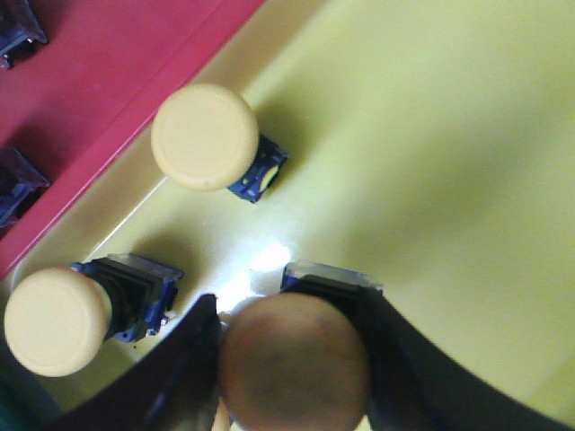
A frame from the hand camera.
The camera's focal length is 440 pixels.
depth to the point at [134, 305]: 192 mm.
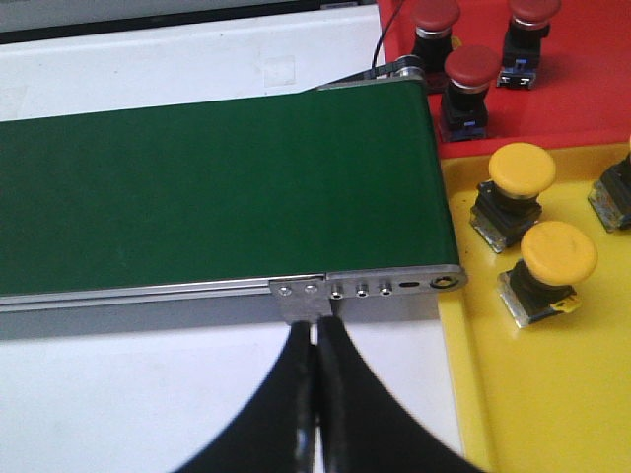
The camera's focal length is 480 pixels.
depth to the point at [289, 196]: 312 mm.
